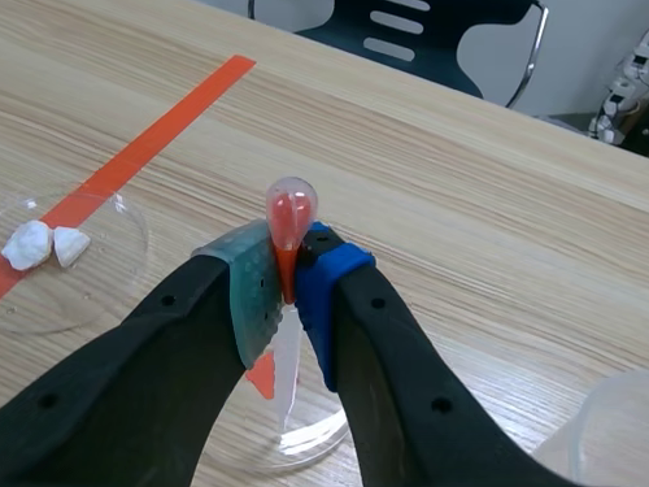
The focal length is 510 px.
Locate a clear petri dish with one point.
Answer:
[309,437]

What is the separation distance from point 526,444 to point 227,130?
26.0cm

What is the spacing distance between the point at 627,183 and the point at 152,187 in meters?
0.339

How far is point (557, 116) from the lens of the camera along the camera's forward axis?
162.8 centimetres

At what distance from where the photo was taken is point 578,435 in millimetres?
154

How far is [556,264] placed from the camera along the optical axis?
0.310 metres

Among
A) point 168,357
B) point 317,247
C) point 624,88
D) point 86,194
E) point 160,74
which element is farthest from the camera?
point 624,88

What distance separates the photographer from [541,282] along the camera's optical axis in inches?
11.76

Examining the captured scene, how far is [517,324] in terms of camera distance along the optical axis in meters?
0.277

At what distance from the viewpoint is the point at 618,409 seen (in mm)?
172

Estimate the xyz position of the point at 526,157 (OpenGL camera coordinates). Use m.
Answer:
(0.151, 0.064, -0.375)

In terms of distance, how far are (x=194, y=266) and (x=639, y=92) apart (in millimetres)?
1724

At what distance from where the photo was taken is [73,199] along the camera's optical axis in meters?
0.290

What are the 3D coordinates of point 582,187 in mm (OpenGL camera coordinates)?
(187, 41, -363)

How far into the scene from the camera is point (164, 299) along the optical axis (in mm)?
81

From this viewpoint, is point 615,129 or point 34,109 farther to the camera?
point 615,129

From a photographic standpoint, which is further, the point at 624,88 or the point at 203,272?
the point at 624,88

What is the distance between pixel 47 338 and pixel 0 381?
2.5 cm

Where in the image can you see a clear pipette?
(287,208)
